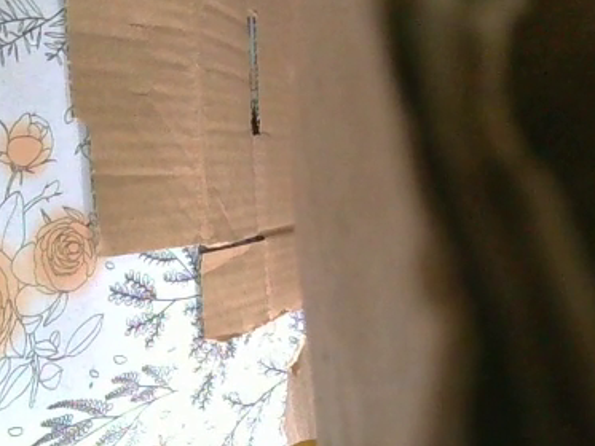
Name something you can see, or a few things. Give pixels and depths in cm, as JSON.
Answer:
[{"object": "cardboard wall", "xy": [174, 58], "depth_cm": 26.8}]

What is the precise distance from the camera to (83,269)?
9.00 inches

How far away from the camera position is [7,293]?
0.664 feet

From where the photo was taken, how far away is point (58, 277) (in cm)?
21.9

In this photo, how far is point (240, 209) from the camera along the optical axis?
1.005 feet

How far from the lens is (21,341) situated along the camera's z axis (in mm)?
207

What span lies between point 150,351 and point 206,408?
0.049 meters

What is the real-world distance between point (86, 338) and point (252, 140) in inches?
5.22

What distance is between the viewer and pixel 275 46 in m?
0.335

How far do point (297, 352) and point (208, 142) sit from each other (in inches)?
5.52

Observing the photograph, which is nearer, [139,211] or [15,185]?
[15,185]

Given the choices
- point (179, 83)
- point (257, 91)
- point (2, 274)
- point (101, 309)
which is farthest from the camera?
point (257, 91)

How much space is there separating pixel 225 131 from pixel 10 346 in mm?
139

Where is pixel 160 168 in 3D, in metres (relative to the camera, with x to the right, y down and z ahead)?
(-0.056, -0.022, 0.259)

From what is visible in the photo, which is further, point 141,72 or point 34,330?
point 141,72

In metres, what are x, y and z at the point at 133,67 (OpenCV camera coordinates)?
(-0.063, -0.060, 0.246)

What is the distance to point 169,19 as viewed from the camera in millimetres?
265

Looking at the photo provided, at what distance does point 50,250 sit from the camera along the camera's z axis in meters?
0.217
